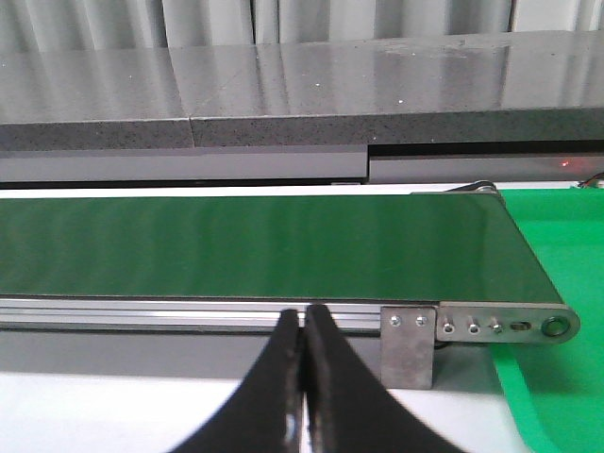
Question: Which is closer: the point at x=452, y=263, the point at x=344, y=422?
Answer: the point at x=344, y=422

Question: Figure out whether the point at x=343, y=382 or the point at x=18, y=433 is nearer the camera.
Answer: the point at x=343, y=382

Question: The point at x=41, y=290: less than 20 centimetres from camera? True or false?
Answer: false

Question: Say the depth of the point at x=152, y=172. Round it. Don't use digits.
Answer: sixty-three centimetres

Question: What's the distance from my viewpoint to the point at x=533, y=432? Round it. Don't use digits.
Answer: twenty-five centimetres

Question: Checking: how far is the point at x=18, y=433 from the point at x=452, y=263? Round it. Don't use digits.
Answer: thirty-one centimetres

